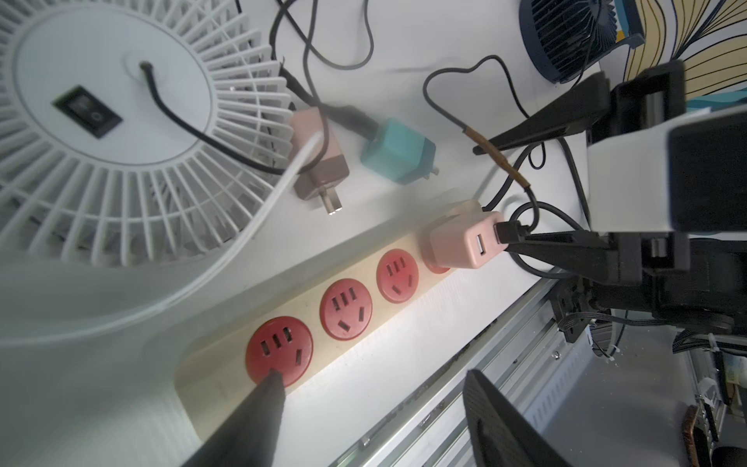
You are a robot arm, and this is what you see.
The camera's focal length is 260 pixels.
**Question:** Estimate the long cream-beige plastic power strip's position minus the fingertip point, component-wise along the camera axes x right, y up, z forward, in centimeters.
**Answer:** (-8.2, -2.3, 3.9)

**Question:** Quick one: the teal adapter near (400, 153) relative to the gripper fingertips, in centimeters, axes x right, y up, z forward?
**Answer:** (2.1, 10.5, 9.8)

